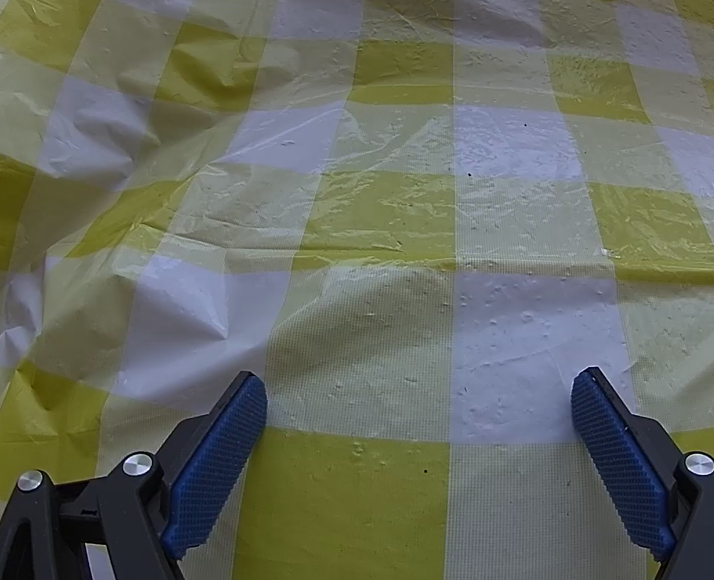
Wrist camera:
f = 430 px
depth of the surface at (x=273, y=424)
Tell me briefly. It's about 4.8in away.
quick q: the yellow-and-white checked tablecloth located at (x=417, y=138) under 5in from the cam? nope
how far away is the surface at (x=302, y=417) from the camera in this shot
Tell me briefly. That's 4.8in.
